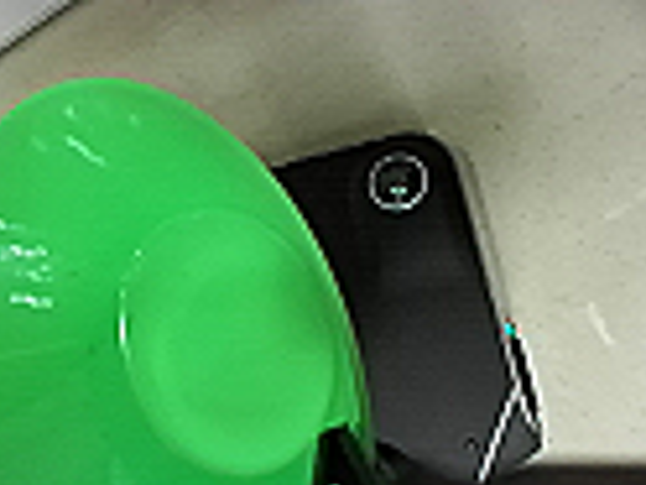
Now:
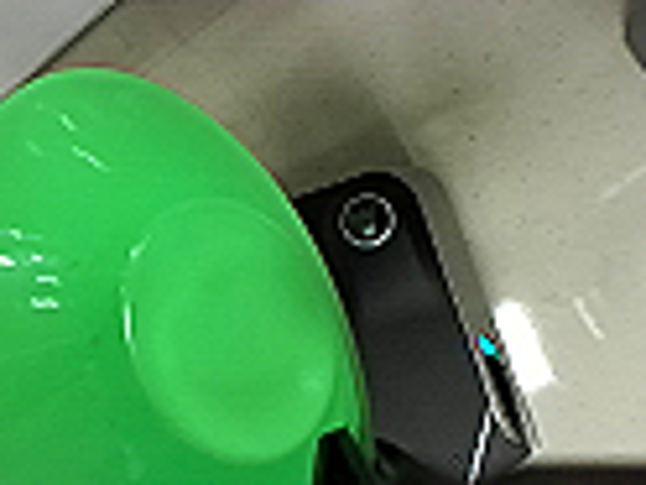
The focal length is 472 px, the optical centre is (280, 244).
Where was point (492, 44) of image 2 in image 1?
[529, 32]
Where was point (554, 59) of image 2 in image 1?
[592, 54]
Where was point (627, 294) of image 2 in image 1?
[643, 301]
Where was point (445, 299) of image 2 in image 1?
[476, 273]
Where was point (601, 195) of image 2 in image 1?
[626, 197]
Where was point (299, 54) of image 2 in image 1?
[327, 25]
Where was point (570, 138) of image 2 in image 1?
[600, 135]
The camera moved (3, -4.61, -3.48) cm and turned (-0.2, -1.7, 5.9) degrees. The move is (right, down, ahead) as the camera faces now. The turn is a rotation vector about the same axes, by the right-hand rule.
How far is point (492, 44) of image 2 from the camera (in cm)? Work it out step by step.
Same point in image 1: (529, 32)
Lens distortion: small
Without the rotation = (529, 32) rotated by (0.2, 1.7, -5.9) degrees = (524, 1)
Shift in y = 1 - 44 = -43 px
Pixels from centre = 1 - 244 = -243 px
Depth = (focal length * move down - pixels from centre * move ahead) / shift = (472 * (-4.61) - (-243) * (-3.48)) / (-43) = (-2175.92 - 845.64) / (-43) = -3021.56 / (-43) = 70.3 cm
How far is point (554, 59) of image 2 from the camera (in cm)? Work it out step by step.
Same point in image 1: (592, 54)
Lens distortion: small
Without the rotation = (592, 54) rotated by (0.2, 1.7, -5.9) degrees = (591, 16)
Shift in y = 16 - 59 = -43 px
Pixels from centre = 16 - 244 = -228 px
Depth = (focal length * move down - pixels from centre * move ahead) / shift = (472 * (-4.61) - (-228) * (-3.48)) / (-43) = (-2175.92 - 793.44) / (-43) = -2969.36 / (-43) = 69.1 cm
